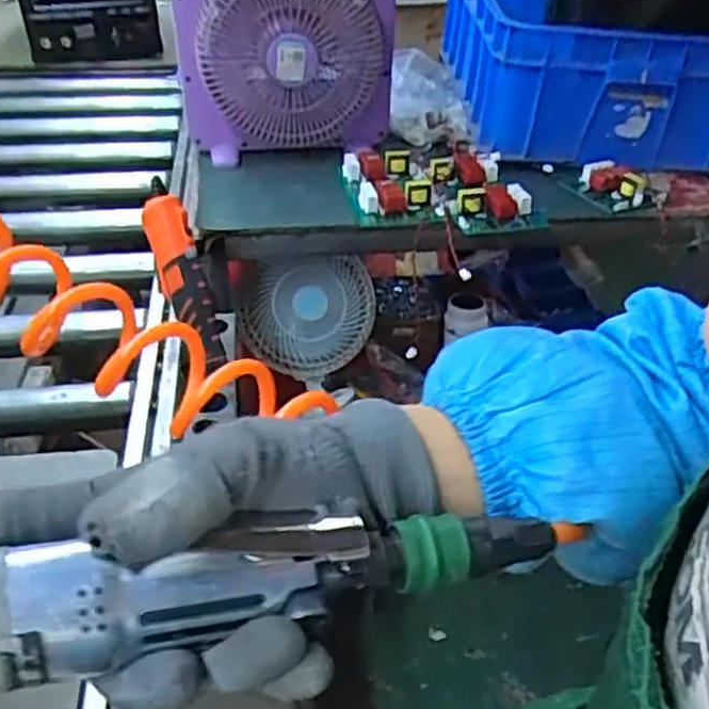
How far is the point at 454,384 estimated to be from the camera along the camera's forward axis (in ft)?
1.087

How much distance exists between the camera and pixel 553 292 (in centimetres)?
152.2

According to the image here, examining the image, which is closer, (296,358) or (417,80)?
(296,358)

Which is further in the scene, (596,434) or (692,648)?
(596,434)

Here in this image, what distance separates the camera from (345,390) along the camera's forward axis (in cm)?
125.3

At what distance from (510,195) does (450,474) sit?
0.817 metres

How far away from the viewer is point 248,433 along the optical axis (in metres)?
0.241

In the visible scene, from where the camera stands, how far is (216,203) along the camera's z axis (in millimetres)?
1042

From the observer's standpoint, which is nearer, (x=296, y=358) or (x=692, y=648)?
(x=692, y=648)

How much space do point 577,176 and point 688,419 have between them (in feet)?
2.916

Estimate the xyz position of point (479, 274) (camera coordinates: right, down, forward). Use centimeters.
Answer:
(24.9, -15.6, 155.3)

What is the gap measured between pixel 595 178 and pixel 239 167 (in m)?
0.515

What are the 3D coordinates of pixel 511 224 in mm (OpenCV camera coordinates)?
(205, -168, 1023)

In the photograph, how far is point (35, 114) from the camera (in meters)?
1.438

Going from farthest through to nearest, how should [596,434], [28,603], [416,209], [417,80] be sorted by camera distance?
[417,80] → [416,209] → [596,434] → [28,603]

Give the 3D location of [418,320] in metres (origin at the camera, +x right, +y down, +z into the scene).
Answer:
(0.123, -0.062, 1.484)

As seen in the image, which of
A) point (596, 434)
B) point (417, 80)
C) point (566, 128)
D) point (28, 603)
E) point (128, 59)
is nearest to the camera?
point (28, 603)

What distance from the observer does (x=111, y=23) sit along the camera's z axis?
1.588 m

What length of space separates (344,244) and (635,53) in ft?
1.584

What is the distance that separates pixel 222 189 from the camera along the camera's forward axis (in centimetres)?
108.8

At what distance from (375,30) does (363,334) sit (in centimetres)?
42.7

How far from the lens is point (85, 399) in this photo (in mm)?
778

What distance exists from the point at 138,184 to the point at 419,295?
56.0 centimetres
